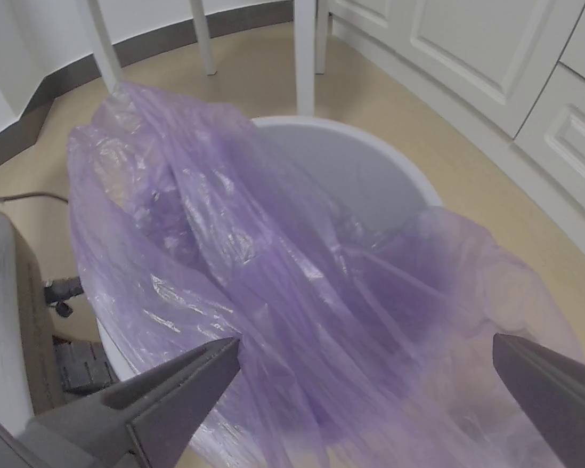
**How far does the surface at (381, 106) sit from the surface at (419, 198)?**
525 millimeters

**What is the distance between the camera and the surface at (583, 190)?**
295 millimeters

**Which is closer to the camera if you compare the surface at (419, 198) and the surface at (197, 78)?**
the surface at (419, 198)

